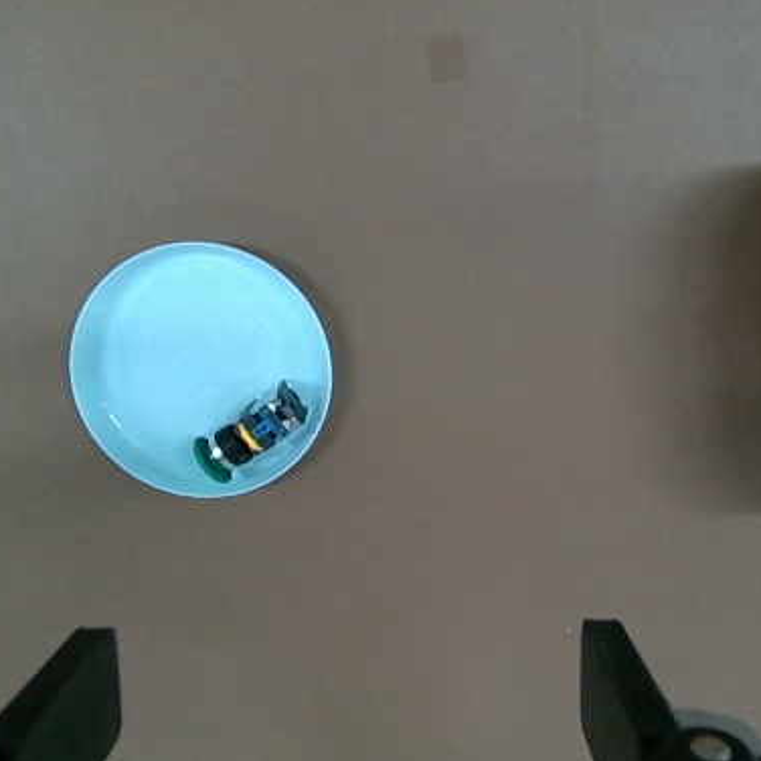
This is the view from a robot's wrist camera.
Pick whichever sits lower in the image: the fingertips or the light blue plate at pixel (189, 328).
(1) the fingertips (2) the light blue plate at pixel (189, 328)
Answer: (1)
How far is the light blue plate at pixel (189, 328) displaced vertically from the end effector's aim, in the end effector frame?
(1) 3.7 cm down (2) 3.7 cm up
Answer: (2)
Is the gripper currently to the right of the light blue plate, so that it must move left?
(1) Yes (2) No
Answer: (1)
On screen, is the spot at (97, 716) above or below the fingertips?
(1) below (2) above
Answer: (1)
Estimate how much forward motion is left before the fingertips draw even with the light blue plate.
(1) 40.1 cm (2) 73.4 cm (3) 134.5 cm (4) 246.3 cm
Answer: (1)
